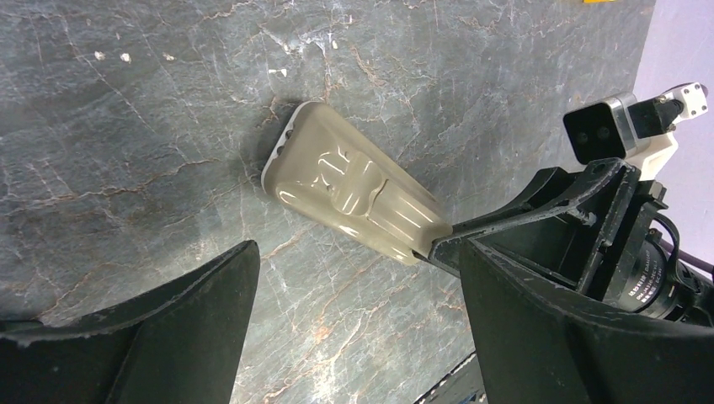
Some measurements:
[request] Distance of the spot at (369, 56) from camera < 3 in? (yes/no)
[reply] no
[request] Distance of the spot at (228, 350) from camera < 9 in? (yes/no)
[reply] yes
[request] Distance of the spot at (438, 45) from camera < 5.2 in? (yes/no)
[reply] no
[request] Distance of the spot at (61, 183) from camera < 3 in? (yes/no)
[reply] no
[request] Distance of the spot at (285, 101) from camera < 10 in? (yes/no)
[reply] yes
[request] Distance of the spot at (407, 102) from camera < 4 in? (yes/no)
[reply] no
